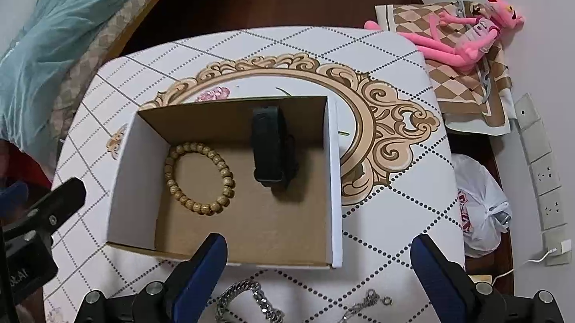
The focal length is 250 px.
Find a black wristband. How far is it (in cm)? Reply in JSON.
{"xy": [272, 149], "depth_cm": 17.3}
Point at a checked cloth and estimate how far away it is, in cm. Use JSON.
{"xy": [468, 89], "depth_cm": 55.7}
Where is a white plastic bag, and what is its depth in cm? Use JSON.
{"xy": [480, 205], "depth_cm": 48.5}
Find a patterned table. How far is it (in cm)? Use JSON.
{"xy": [400, 237], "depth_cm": 20.7}
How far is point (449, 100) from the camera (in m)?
0.54
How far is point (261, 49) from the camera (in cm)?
29.3
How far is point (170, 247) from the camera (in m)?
0.20
